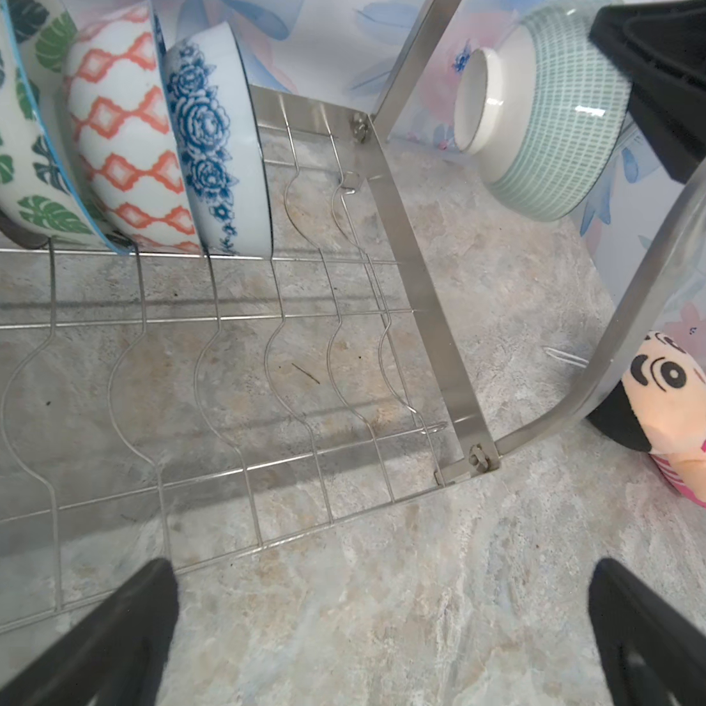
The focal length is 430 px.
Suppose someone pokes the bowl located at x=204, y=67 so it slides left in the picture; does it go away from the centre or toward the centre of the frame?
away from the centre

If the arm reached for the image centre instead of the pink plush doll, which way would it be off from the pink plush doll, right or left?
left

